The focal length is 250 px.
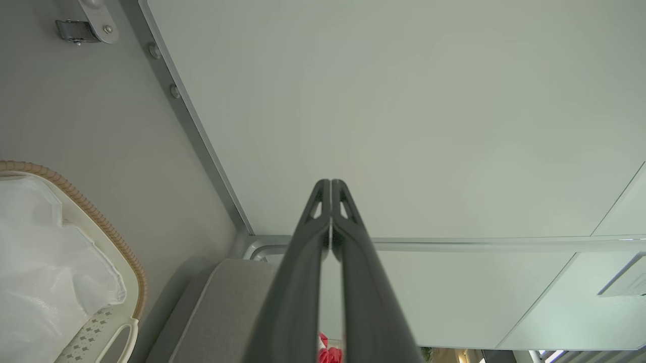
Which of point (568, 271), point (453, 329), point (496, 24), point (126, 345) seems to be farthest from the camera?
point (453, 329)

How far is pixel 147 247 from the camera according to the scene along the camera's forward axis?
55.2cm

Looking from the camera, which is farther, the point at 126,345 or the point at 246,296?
the point at 246,296

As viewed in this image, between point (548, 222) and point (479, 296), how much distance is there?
1.375ft

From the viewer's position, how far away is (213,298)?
1.898 ft

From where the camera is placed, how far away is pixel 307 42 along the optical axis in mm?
495

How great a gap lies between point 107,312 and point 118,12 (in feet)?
1.922

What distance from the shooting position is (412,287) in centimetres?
95.2

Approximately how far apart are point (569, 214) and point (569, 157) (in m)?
0.214

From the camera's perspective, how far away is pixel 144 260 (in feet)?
1.781

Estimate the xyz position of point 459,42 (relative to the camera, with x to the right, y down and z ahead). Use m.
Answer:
(0.255, -0.248, 0.457)

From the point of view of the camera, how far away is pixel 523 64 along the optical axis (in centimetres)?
46.2

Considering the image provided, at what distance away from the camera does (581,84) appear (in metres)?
0.466

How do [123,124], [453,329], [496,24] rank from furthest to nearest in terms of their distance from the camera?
[453,329], [123,124], [496,24]

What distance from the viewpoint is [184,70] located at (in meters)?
0.558

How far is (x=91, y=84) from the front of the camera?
0.443 meters

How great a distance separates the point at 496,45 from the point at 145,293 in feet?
2.472

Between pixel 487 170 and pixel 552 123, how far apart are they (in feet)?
0.541

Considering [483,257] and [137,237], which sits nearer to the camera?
[137,237]

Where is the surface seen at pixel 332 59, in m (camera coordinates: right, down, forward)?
(0.018, -0.237, 0.509)

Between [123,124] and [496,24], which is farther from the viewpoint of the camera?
[123,124]

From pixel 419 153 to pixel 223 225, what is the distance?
2.215ft

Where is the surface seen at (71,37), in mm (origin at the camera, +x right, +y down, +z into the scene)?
(-416, -226, 377)
